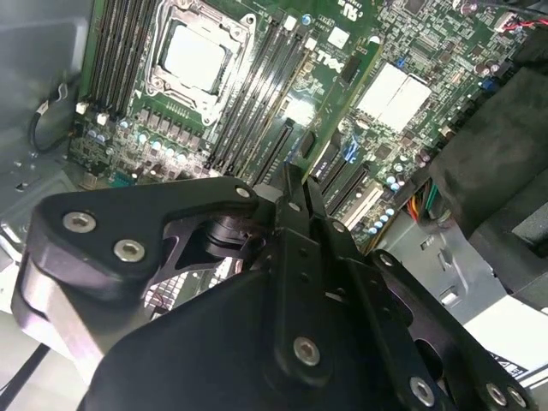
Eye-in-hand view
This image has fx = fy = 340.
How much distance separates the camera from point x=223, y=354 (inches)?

Around 2.5in.

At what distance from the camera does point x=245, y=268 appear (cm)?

Around 11.1cm.

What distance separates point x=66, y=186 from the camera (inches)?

Around 12.1in.

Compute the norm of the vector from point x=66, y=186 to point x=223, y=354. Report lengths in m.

Around 0.308m.

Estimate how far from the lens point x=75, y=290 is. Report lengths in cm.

Around 6.7cm.

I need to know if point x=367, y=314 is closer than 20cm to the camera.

Yep.

